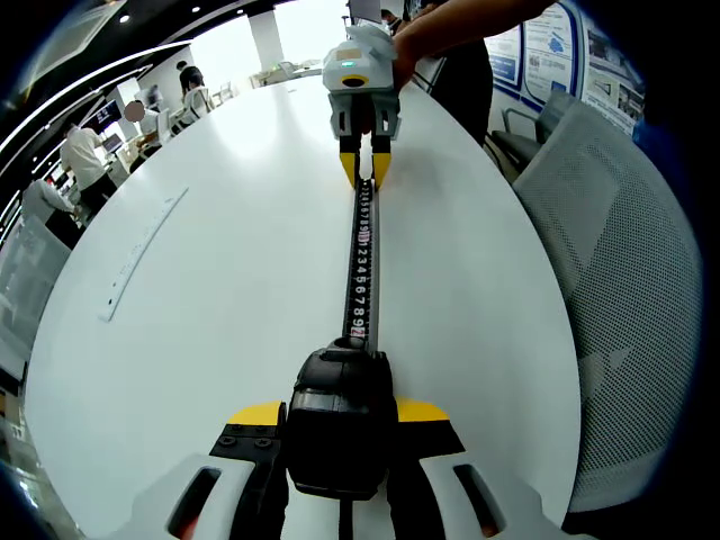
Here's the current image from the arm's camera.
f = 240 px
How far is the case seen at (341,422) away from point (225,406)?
The segment joining the case seen at (341,422) and point (225,406) has a length of 142 millimeters.
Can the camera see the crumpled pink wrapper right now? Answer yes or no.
no
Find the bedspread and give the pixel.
I'd need a view that shows the bedspread, and this one doesn't.
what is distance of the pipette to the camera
I can't spot any pipette.
